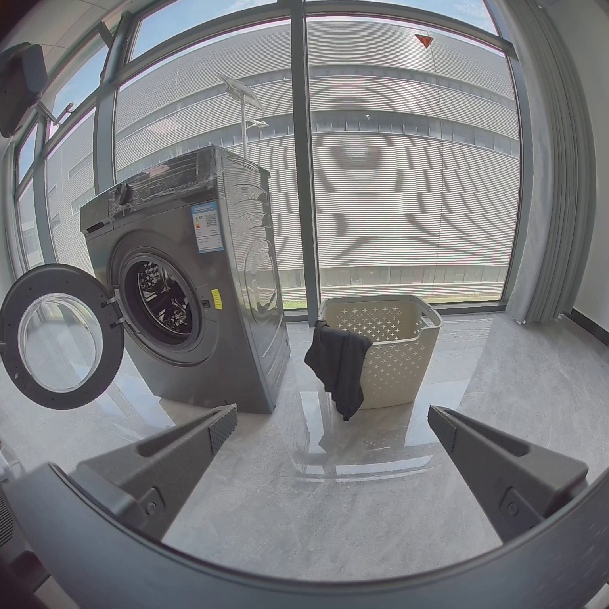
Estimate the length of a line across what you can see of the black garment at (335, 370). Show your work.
True size ≈ 17.2 cm
Opposite edges: (304, 360), (360, 379)
Apparent size = √((360 − 304)² + (379 − 360)²) = 59 px
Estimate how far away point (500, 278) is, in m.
1.260
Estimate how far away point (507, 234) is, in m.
1.119
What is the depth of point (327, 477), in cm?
48.4
